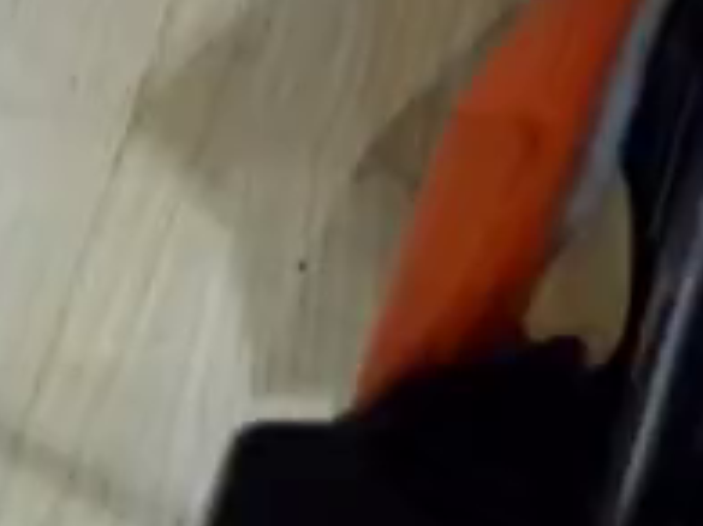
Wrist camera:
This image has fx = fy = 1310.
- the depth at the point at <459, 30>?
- 10.1 inches
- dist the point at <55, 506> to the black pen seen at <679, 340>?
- 5.3 inches
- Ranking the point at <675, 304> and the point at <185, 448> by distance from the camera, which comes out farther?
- the point at <185, 448>
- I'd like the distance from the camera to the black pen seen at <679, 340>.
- 8.9 inches
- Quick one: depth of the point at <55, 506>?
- 11.1 inches
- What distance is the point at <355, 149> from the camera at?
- 10.3 inches
